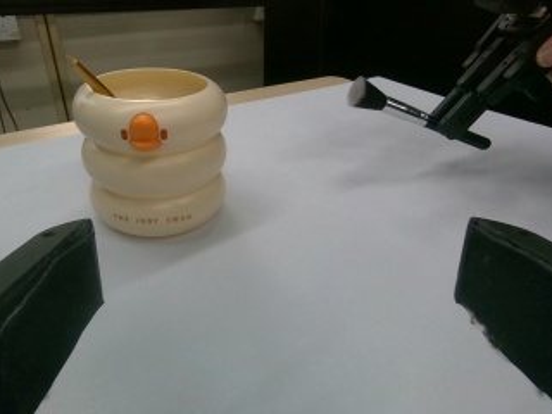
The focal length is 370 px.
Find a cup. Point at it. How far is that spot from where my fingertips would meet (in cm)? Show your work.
Where the fingertips would meet: at (274, 228), depth: about 11.2 cm
Cup: at (154, 149), depth: about 22.2 cm
Forward = object depth - fingertip depth = 22.2 - 11.2 = 11.0 cm
Right of the fingertips: about -6.1 cm
Down from the fingertips: about -4.1 cm
Straight-line distance = sqrt(forward^2 + right^2 + down^2) = sqrt(11.0^2 + (-6.1)^2 + (-4.1)^2) = 13.2 cm
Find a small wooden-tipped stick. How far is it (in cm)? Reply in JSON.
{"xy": [100, 90], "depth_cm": 23.1}
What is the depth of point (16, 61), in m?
1.24
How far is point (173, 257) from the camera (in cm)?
25.3
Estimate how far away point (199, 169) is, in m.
0.25
